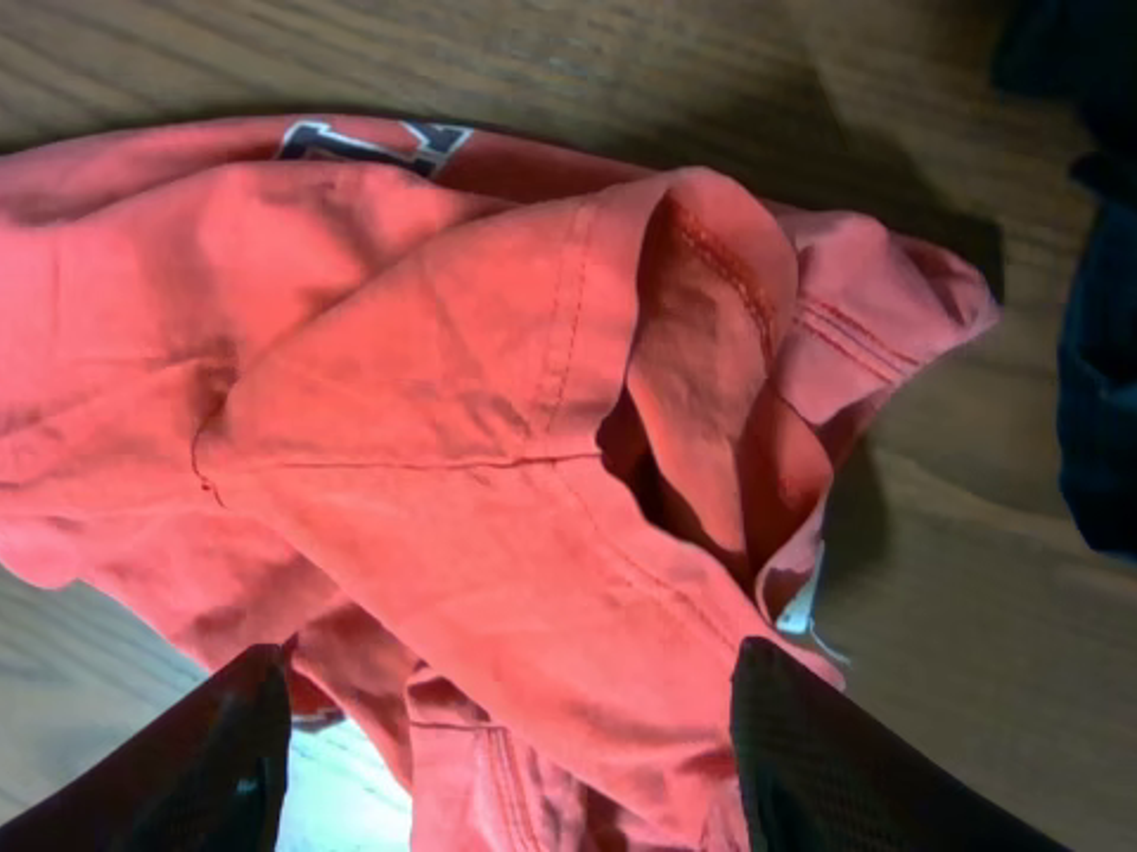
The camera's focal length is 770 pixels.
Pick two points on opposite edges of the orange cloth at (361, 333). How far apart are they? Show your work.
Actual span ≈ 19.6 cm
Edge pixels: (297, 705), (398, 122)
Apparent span = sqrt((398 - 297)^2 + (705 - 122)^2) = 592 px
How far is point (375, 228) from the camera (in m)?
0.216
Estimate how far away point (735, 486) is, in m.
0.182
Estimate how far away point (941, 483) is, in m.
0.225
